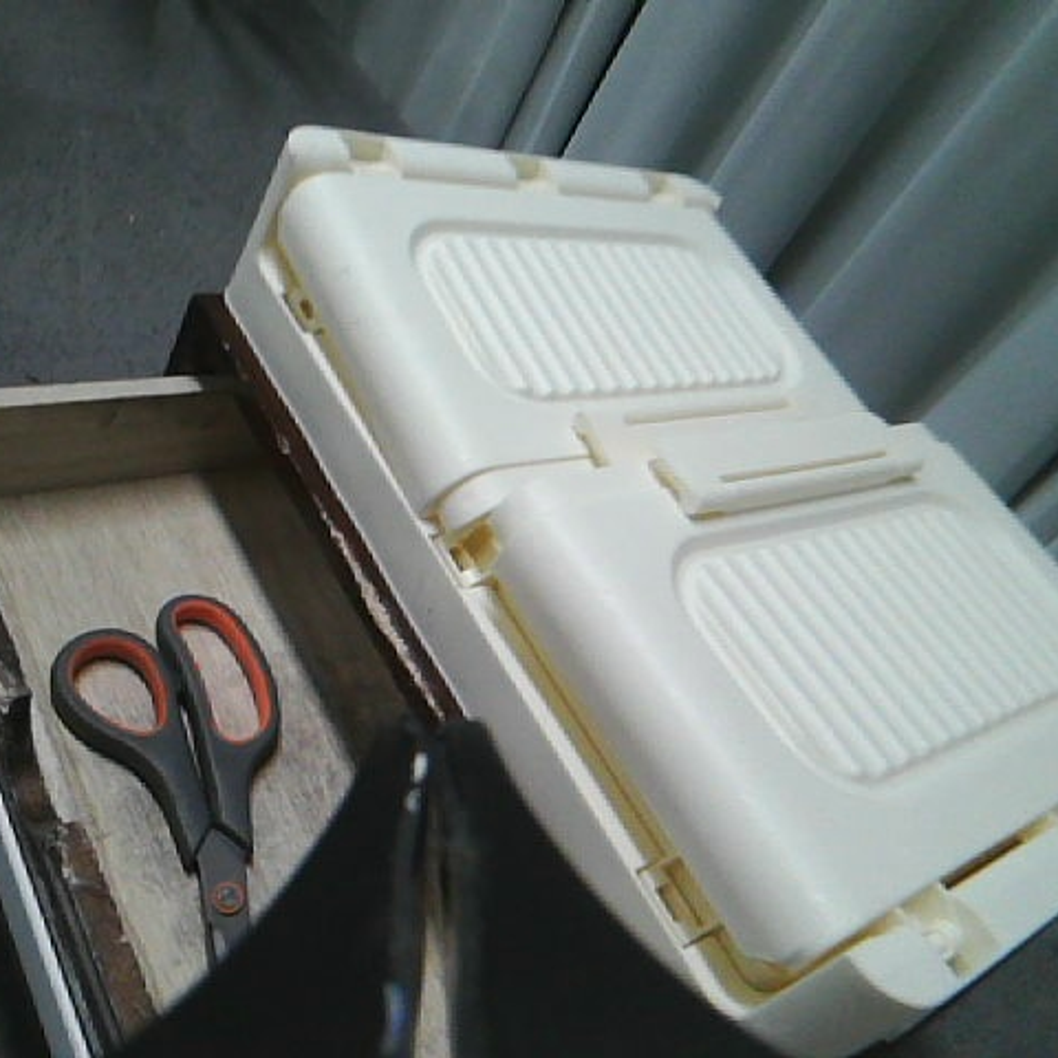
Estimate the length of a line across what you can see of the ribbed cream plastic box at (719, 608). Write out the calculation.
Real size ≈ 33.4 cm
Edge pixels: (294, 132), (1018, 943)
Apparent size = √((1018 − 294)² + (943 − 132)²) = 1087 px
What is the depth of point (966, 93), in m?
0.70
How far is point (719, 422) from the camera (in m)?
0.39
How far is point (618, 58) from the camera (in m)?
0.91
